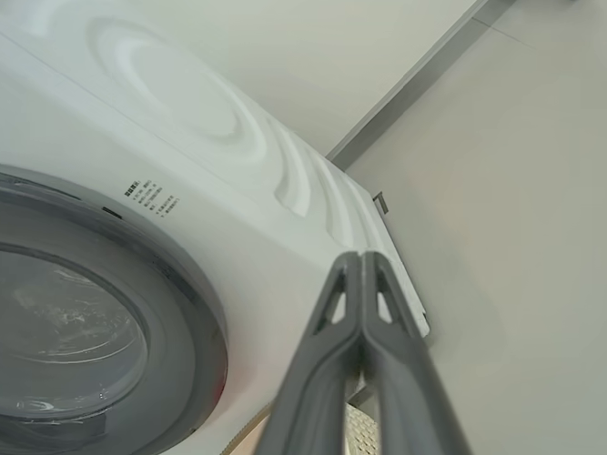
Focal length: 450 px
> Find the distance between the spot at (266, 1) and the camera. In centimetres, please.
about 99.7 centimetres
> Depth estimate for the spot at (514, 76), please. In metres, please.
about 0.883 metres
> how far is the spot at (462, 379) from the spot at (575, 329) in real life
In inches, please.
about 6.5 inches
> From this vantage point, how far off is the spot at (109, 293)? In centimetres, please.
about 54.0 centimetres
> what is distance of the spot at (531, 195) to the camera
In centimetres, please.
about 67.8 centimetres
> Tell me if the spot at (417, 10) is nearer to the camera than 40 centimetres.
no
